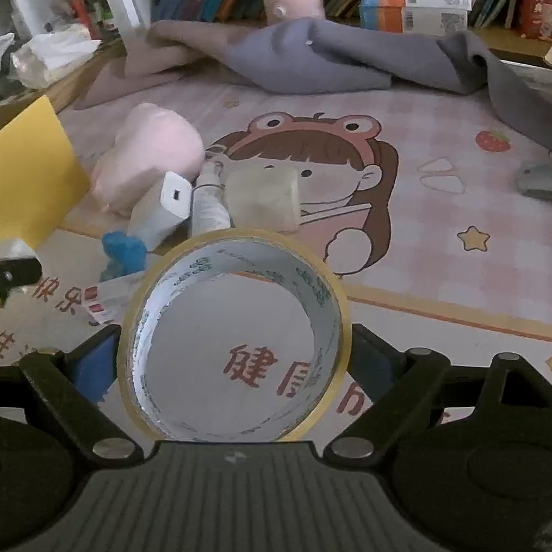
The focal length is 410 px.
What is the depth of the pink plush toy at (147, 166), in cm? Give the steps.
Real size ~ 10.4 cm
Opposite edges: (117, 213), (182, 116)
Size in pixels = sqrt((182 - 117)**2 + (213 - 116)**2) = 117 px
Depth = focal length * real size / size in pixels = 410 * 10.4 / 117 = 36.4 cm
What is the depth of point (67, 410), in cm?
6.6
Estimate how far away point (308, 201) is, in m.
0.335
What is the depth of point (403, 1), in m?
0.428
